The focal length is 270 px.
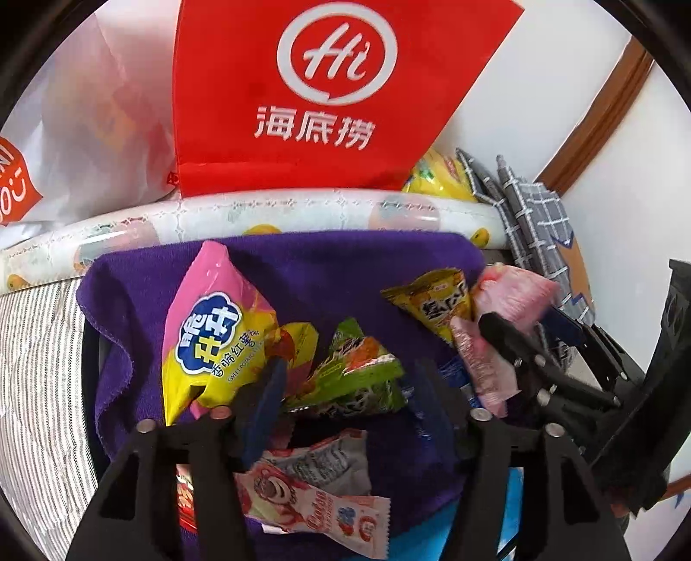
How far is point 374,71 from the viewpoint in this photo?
14.3 cm

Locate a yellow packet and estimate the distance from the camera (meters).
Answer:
[436,302], 0.192 meters

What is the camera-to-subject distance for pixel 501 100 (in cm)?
29.4

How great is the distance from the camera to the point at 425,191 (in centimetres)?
27.9

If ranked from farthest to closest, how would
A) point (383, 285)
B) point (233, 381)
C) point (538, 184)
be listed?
point (538, 184) → point (383, 285) → point (233, 381)

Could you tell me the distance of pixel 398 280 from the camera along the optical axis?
0.235 meters

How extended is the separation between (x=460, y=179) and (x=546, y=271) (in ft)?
0.578

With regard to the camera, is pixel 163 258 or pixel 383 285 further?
pixel 383 285

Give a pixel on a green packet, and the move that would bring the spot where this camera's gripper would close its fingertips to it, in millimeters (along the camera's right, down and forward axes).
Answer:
(358,380), offset (4, 7, -6)

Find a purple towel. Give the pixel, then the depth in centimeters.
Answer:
(302, 268), 20.0 centimeters

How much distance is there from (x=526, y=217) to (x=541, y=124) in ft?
0.959

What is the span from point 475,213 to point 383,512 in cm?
30.6

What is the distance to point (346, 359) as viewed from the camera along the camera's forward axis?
0.135 m

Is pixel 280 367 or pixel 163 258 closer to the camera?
pixel 280 367

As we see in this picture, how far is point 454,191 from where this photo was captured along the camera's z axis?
310 mm

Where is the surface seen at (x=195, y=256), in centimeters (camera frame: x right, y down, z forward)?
(-10.6, -2.5, 15.7)

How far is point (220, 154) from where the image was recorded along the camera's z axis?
0.571 ft

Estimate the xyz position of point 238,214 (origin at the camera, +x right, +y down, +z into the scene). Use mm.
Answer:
(-79, -55, 169)

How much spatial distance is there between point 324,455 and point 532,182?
691 millimetres

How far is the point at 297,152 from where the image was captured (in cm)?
19.5

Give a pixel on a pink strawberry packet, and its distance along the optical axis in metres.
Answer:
(311, 500), 0.091 metres

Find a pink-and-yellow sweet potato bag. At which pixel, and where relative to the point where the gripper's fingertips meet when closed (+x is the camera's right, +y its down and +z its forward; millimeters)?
(215,340), offset (-57, -15, -31)
